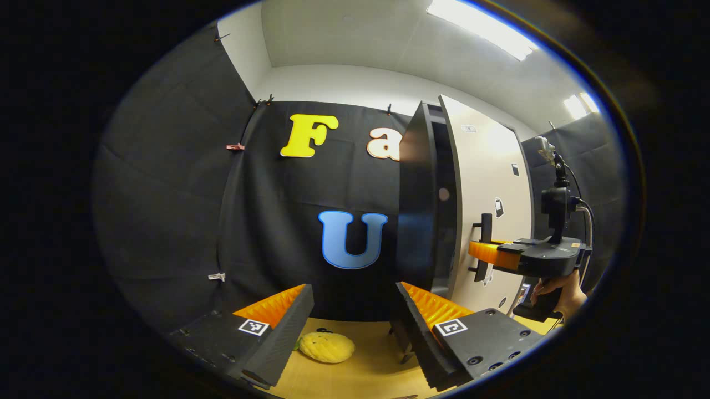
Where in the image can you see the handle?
(486,224)

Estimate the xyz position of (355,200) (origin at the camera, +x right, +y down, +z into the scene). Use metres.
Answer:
(0.011, -0.008, 0.808)

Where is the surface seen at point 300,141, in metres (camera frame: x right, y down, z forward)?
(-0.266, -0.354, 0.832)

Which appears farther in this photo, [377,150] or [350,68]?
[350,68]

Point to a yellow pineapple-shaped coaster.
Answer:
(326, 347)

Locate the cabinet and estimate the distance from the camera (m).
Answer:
(417, 210), 0.491 m

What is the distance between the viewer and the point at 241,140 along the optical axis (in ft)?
2.509

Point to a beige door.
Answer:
(491,183)

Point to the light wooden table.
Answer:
(383, 360)

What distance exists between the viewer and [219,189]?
65.5 cm

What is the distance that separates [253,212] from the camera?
72.3cm

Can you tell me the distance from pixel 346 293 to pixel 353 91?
1.410 m

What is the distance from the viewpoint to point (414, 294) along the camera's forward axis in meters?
0.116

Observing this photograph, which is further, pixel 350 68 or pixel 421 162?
pixel 350 68

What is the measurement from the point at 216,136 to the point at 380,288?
1101 millimetres

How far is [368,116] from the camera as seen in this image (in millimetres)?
963

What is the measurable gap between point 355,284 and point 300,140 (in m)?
0.837

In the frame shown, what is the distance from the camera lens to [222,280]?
0.594 metres

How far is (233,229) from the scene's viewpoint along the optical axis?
2.239 feet

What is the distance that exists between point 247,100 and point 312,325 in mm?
1396

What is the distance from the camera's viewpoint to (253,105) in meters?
0.807

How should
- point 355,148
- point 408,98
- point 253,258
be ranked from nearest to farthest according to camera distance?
point 253,258 < point 355,148 < point 408,98
